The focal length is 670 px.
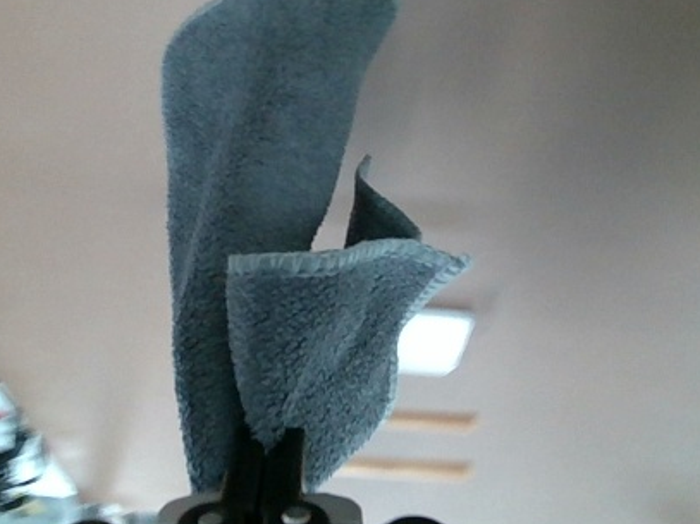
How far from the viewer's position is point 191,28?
0.172m

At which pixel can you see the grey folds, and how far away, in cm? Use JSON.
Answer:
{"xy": [277, 301], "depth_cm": 15.0}

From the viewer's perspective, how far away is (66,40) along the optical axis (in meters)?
0.392

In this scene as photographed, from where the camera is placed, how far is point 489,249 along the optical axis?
0.552 metres

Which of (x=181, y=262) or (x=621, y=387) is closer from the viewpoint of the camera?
(x=181, y=262)

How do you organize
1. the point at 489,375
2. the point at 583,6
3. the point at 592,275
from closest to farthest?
the point at 583,6
the point at 592,275
the point at 489,375

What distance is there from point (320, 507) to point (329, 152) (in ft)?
0.315

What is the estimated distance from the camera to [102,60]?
0.405 metres

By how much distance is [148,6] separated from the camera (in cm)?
37.3

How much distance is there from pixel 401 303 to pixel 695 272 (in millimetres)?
481

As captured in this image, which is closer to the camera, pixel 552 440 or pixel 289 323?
pixel 289 323

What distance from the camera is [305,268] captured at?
0.492 feet

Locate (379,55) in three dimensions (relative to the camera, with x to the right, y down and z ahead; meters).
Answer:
(0.018, -0.126, 0.401)

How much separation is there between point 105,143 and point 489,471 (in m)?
0.723

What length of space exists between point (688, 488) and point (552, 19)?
0.843 meters

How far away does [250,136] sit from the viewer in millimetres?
171

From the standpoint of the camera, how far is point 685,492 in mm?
999

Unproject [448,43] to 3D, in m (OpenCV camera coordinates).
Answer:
(0.058, -0.131, 0.392)
